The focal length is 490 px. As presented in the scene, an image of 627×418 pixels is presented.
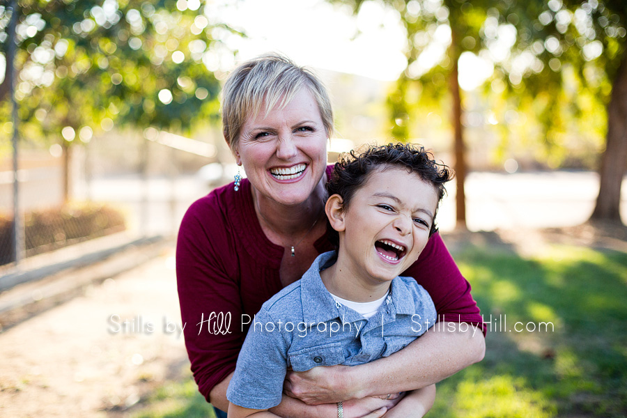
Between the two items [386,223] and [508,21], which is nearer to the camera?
[386,223]

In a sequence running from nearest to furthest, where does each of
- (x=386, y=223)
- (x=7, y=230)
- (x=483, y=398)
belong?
1. (x=386, y=223)
2. (x=483, y=398)
3. (x=7, y=230)

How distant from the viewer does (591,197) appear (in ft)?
54.4

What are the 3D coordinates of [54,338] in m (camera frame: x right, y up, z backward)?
(-2.51, -1.26, -4.72)

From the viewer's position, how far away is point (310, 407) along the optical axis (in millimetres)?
1806

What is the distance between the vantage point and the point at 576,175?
27422 millimetres

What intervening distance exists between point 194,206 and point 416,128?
10.3 m

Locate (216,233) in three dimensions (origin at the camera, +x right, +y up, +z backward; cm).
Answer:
(-43, -11, -214)

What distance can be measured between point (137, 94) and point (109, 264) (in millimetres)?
2784

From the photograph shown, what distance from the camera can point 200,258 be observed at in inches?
82.2

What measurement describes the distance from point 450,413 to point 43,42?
6437 millimetres

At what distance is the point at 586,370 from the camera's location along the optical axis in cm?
380

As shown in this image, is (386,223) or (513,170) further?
(513,170)

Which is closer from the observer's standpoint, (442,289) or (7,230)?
(442,289)

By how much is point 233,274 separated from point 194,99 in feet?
14.3

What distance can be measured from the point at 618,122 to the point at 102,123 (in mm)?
10272

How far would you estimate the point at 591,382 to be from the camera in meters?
3.60

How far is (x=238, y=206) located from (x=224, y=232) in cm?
15

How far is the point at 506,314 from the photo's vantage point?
16.2 ft

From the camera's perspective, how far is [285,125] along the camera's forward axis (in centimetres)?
199

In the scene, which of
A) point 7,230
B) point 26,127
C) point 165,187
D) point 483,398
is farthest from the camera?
point 165,187

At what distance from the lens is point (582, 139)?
83.9ft

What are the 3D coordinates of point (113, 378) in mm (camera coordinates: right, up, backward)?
(-1640, -1394, -3992)
